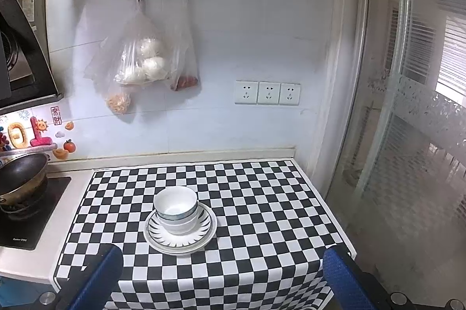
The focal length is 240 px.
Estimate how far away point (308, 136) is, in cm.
109.2
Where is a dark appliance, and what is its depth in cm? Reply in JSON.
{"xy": [18, 226], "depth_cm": 67.8}
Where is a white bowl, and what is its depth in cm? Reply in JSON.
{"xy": [174, 203], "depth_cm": 68.1}
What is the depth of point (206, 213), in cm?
74.0
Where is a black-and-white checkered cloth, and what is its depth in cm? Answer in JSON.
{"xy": [259, 270], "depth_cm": 63.6}
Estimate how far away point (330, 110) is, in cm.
86.2
